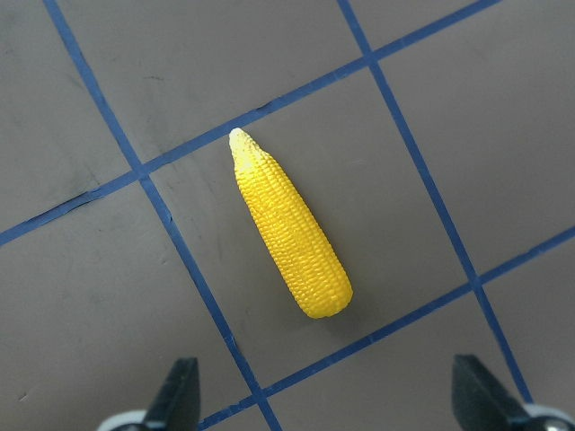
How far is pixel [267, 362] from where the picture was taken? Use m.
Estimated at 0.399 m.

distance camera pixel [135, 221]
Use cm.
I'd say 38.3 cm.

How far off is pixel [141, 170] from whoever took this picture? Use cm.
I'd say 38.1 cm.

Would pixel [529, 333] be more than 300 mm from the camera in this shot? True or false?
true

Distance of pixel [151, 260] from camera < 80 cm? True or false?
true

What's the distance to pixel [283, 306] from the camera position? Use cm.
39.8 cm, roughly.

